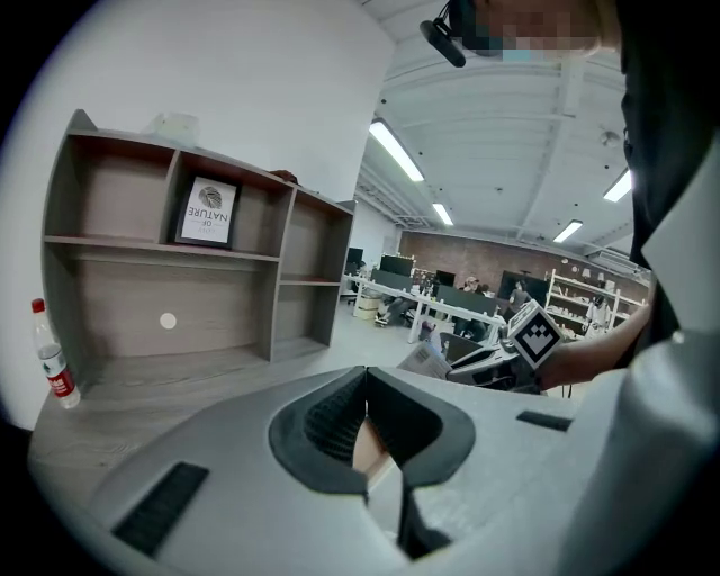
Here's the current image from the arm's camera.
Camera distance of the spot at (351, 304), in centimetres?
Its depth is about 401.2 cm.
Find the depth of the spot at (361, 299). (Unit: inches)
That's 125.3 in.
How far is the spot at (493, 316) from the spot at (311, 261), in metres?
It's about 2.277 m.
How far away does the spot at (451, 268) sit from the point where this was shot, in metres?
Looks like 4.434 m.
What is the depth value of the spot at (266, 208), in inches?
Its depth is about 19.0 in.
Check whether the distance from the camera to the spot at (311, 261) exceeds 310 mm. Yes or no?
yes
